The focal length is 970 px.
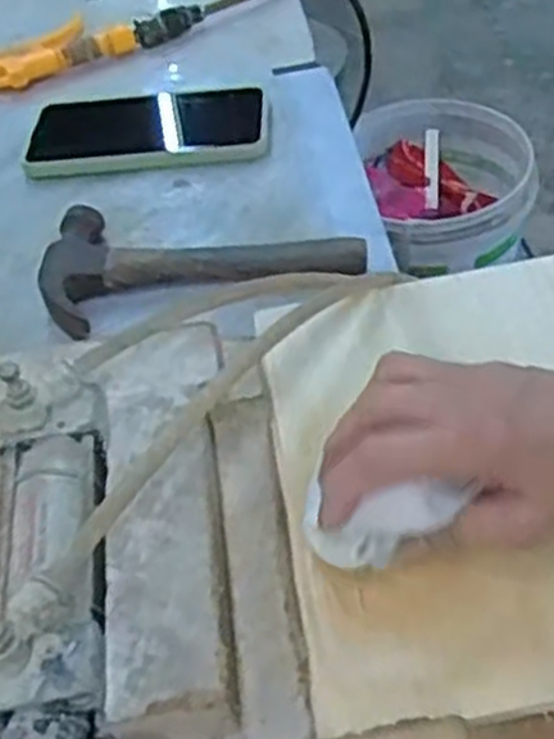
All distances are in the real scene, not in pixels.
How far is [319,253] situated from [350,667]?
0.841 feet

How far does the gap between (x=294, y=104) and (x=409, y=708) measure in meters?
0.463

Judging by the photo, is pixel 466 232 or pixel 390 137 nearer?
pixel 466 232

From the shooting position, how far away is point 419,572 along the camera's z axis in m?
0.405

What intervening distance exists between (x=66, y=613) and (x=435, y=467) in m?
0.147

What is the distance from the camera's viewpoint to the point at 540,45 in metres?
1.944

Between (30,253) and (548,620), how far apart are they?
39.4 centimetres

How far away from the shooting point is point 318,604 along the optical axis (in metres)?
0.397

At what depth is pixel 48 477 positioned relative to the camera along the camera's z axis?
40.7cm

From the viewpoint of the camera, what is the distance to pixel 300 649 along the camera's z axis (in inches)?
15.15

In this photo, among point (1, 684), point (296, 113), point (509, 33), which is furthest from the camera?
point (509, 33)

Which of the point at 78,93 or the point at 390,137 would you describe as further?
the point at 390,137

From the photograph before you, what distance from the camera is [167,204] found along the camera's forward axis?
63.9 cm

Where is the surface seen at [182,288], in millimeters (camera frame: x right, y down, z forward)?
(-55, -48, 569)

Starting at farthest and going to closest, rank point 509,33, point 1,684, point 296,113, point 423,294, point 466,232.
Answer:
point 509,33, point 466,232, point 296,113, point 423,294, point 1,684

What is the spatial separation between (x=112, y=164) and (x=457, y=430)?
389 mm

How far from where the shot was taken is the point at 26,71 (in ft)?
2.475

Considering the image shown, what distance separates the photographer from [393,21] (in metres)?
2.048

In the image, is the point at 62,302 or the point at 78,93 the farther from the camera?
the point at 78,93

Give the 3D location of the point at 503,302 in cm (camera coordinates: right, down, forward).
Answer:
(12.0, -3.6, 50.7)

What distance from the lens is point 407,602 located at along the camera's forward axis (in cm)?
39.7

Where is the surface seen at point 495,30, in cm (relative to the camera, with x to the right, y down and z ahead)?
(46.4, -72.1, 199.3)

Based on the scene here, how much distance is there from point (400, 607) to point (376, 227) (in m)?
0.279
